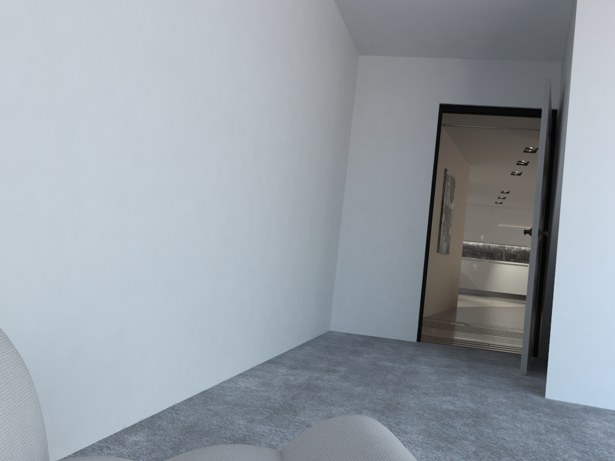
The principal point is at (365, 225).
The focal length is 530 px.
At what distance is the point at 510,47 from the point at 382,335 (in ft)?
8.65

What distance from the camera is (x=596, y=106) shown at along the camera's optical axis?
297 cm

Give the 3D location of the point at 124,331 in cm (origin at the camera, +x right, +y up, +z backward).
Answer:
(-80, -35, -174)

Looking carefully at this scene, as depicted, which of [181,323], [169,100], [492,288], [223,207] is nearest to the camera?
[169,100]

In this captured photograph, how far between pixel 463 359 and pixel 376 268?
116 centimetres

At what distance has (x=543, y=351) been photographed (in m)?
4.29

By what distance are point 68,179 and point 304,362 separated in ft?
6.71

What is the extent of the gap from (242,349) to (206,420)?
0.79m

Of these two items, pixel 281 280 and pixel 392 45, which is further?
pixel 392 45

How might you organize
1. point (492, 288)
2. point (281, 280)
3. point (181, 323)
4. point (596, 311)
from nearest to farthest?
point (181, 323), point (596, 311), point (281, 280), point (492, 288)

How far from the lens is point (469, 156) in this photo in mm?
8637

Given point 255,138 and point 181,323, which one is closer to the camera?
point 181,323

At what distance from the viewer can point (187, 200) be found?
206 centimetres

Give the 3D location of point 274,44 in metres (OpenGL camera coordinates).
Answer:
(-0.48, 0.96, -2.80)

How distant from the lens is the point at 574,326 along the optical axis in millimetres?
2899

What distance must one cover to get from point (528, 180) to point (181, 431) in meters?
9.38

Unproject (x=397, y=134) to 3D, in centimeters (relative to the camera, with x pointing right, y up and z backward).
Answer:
(29, 81, -469)

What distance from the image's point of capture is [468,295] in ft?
46.3

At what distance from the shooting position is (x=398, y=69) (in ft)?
15.6

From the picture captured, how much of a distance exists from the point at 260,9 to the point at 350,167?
2.27m

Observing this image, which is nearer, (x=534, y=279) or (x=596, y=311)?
(x=596, y=311)

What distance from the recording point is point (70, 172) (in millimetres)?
1440

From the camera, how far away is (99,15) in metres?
1.50
